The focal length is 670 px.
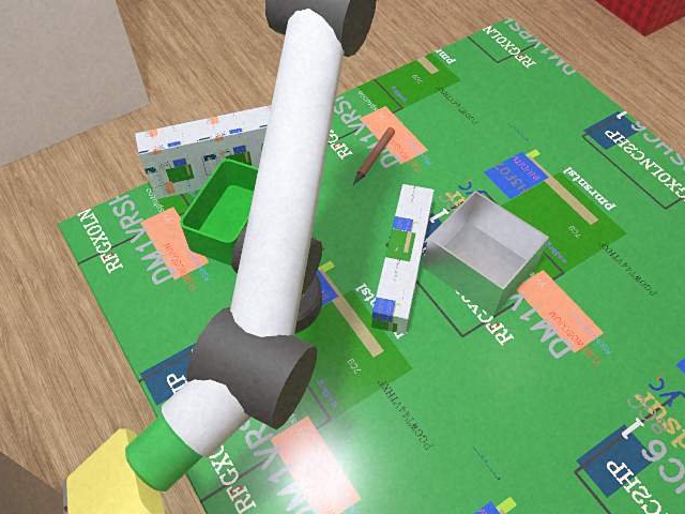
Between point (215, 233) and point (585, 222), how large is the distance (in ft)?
1.61

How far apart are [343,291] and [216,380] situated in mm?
355

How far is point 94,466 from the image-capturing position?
520 millimetres

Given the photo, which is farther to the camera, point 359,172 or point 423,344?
point 359,172

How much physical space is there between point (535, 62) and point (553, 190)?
0.26 metres

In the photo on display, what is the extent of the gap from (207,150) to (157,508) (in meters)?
0.51

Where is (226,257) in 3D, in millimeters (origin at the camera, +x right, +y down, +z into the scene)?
(-146, 1, 840)

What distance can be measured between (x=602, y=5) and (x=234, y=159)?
2133mm

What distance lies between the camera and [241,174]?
0.89 meters

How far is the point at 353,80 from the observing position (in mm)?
2292

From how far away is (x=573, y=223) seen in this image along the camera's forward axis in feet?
2.91

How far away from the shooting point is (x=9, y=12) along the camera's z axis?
1.76m

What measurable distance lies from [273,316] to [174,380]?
0.32 meters

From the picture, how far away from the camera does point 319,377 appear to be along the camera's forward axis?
76.9 cm

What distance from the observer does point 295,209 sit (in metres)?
0.52

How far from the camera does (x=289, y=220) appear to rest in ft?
1.71

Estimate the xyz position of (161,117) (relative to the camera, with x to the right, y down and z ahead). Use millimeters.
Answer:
(-597, -459, 2203)

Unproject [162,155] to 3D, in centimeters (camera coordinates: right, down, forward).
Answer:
(-22.9, -12.8, 85.0)

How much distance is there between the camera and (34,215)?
1.99 metres
